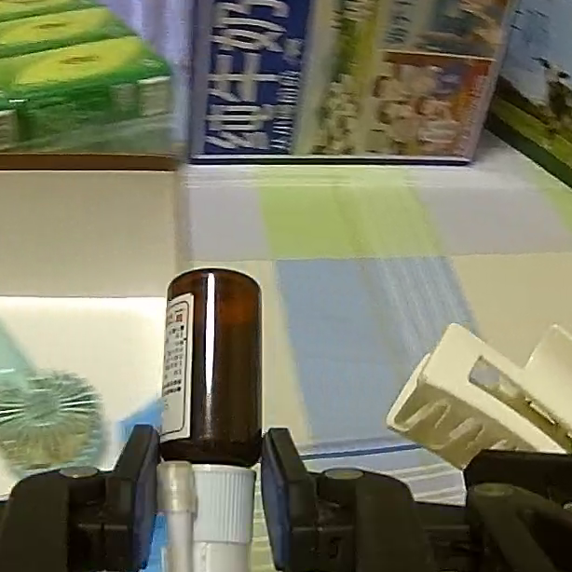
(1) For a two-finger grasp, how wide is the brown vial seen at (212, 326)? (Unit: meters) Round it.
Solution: Around 0.02 meters across.
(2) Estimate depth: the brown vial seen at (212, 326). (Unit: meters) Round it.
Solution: I'd estimate 0.15 meters.
